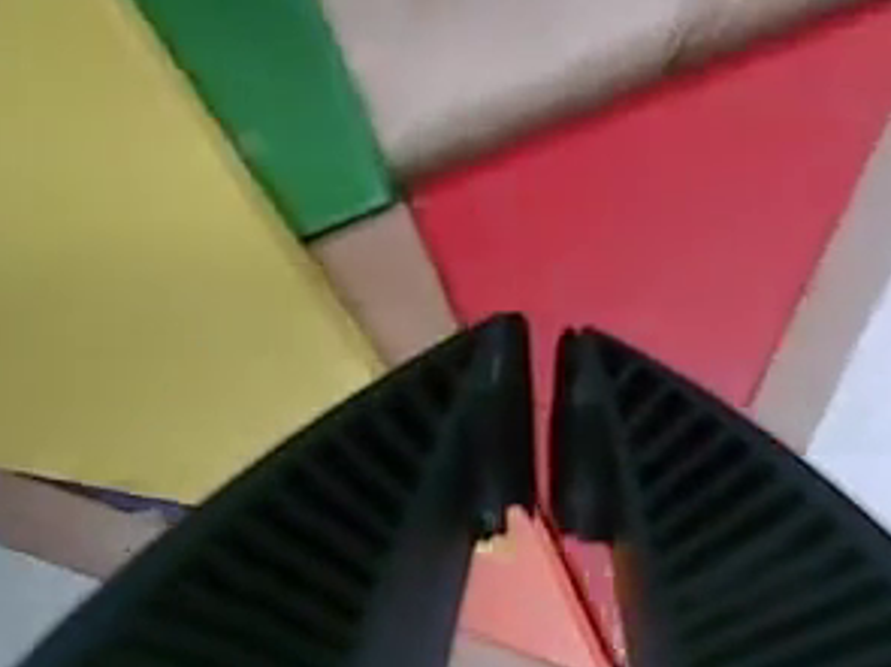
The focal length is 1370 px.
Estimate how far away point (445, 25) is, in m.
0.18
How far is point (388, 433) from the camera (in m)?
0.11
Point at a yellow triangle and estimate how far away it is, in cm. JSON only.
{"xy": [137, 333], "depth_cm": 18.0}
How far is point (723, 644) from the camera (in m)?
0.09
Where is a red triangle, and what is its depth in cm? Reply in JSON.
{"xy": [669, 218], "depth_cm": 18.3}
